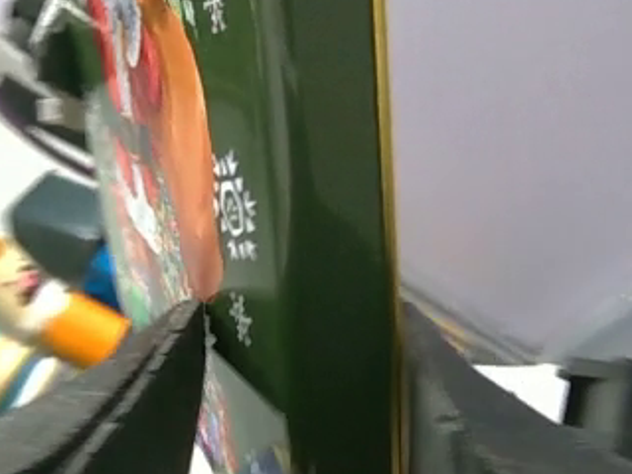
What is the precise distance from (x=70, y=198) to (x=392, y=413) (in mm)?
2990

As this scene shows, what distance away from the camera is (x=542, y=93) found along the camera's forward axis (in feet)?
2.31

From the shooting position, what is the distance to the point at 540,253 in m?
0.83

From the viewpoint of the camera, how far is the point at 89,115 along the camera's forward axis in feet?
0.81

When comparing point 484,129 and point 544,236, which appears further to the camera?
point 544,236

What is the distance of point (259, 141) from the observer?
0.11 metres

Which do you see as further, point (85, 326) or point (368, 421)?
point (85, 326)

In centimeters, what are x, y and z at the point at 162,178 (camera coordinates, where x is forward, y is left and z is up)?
(16.8, 3.3, 1.3)

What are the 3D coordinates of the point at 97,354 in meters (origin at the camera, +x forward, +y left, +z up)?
(2.749, 0.770, -0.414)

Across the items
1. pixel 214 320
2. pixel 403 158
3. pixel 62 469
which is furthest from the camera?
pixel 403 158

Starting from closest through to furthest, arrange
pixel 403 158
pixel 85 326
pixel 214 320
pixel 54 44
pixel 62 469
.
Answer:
pixel 62 469, pixel 214 320, pixel 54 44, pixel 403 158, pixel 85 326

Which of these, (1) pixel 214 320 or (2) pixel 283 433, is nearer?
(2) pixel 283 433

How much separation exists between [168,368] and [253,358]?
20 millimetres

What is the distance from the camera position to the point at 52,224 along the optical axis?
112.50 inches

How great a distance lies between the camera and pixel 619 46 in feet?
2.15

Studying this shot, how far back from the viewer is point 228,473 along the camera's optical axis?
0.523ft

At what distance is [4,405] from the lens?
252.9 cm

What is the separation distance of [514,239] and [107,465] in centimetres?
77.9

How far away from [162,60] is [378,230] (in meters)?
0.06

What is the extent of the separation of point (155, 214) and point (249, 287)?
69mm

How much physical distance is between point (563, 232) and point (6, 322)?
2407 mm

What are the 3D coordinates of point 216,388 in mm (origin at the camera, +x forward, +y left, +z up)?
(156, 20, -30)

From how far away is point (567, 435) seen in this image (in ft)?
0.27
